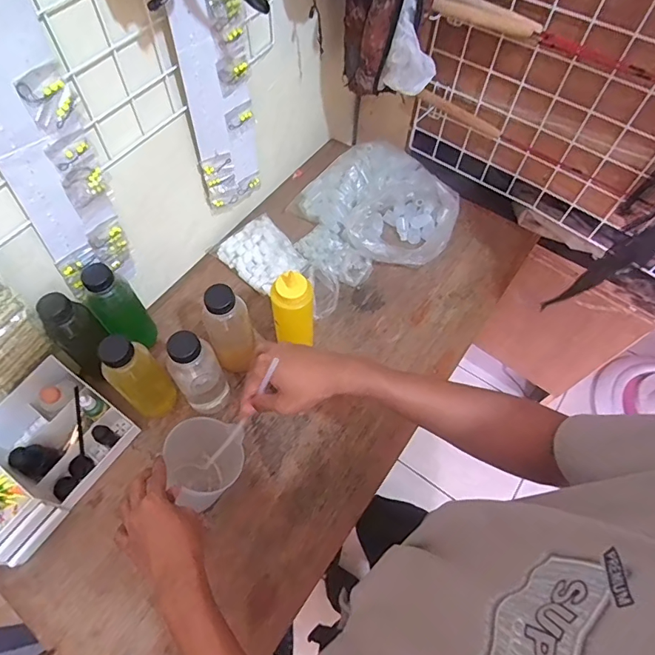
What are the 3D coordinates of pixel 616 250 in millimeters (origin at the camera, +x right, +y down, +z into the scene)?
(534, -144, 858)

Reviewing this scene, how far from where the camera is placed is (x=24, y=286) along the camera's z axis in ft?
1.807

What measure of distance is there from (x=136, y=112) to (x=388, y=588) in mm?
610

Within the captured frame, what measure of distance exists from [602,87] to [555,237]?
31.8cm

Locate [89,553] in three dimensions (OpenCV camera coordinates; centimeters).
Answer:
(-32.1, 30.4, 58.5)

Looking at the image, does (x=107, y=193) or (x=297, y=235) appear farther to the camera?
(x=297, y=235)

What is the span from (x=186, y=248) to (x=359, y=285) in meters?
0.320

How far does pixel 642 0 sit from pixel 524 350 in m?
0.784

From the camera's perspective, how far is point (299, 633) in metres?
1.153

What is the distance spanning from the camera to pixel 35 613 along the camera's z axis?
21.78 inches

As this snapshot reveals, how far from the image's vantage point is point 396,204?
86.2 cm

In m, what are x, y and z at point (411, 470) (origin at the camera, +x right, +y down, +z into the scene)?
(0.244, 0.422, 1.342)

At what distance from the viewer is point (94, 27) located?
0.450 m

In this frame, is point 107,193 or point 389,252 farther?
point 389,252

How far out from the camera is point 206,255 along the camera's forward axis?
32.56 inches

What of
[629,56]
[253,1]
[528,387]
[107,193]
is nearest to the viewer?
[253,1]

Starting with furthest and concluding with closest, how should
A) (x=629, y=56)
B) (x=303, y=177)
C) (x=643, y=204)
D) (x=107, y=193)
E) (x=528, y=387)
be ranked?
(x=528, y=387), (x=303, y=177), (x=643, y=204), (x=629, y=56), (x=107, y=193)

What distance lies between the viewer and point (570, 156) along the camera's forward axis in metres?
0.784

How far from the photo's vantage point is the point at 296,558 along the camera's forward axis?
0.603 metres

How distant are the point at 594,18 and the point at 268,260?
1.938 ft

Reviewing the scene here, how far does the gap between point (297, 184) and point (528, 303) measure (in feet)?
1.994

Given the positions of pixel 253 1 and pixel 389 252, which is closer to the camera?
pixel 253 1

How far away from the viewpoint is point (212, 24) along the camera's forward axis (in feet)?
1.721
